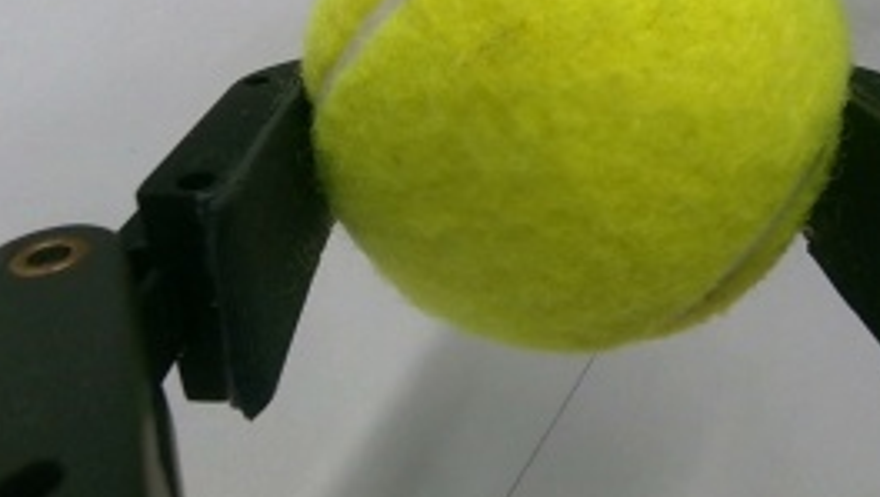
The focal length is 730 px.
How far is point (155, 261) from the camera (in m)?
0.076
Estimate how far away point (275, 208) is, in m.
0.086
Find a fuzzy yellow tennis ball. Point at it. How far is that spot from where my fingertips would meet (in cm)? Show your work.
Where the fingertips would meet: pixel (548, 142), depth ≈ 10.8 cm
Fuzzy yellow tennis ball: pixel (578, 75), depth ≈ 7.3 cm
Forward = object depth - fingertip depth = 7.3 - 10.8 = -3.5 cm
Right of the fingertips ≈ 0.2 cm
Down from the fingertips ≈ -0.5 cm
Distance = sqrt(forward^2 + right^2 + down^2) = sqrt((-3.5)^2 + 0.2^2 + (-0.5)^2) = 3.5 cm
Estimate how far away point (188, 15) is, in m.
0.217
